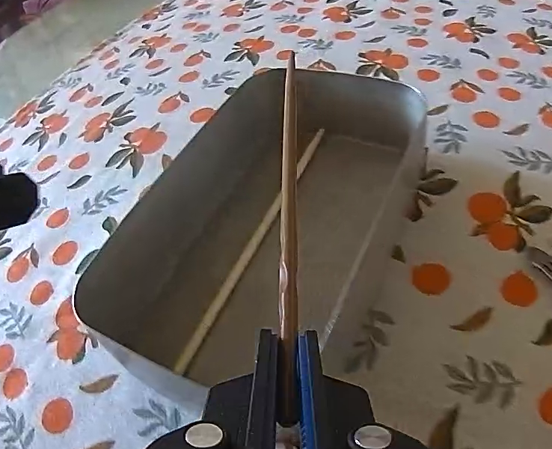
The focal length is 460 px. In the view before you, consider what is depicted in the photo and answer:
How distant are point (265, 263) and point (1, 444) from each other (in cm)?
19.2

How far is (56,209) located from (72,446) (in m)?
0.196

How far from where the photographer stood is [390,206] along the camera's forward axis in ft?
0.698

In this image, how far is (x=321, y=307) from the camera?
0.237 m

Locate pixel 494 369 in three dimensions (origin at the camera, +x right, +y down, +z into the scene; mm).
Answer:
(104, 69, 194)

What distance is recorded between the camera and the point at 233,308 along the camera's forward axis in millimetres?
246

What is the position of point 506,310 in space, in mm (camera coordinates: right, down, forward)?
(119, 44, 213)

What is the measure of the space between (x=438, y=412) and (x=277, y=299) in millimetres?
103

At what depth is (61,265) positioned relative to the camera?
293 millimetres

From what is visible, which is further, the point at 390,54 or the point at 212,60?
the point at 212,60

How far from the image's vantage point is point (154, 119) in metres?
0.392

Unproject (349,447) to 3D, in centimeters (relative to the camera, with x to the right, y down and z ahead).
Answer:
(1.3, 4.0, 7.4)

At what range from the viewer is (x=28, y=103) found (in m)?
0.485

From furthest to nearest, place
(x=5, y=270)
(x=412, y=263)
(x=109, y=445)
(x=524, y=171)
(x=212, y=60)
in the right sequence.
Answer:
(x=212, y=60) → (x=5, y=270) → (x=524, y=171) → (x=412, y=263) → (x=109, y=445)

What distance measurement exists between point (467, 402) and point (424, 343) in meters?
0.037

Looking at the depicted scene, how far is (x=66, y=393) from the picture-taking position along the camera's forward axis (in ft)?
0.744

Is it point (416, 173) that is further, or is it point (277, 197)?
point (277, 197)

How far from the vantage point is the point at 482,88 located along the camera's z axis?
341 mm

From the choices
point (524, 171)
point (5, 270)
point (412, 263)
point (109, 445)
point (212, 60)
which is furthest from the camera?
point (212, 60)

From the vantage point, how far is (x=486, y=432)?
175mm

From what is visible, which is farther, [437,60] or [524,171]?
[437,60]

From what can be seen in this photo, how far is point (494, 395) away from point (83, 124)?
41.0cm

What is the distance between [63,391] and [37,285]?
0.089 m
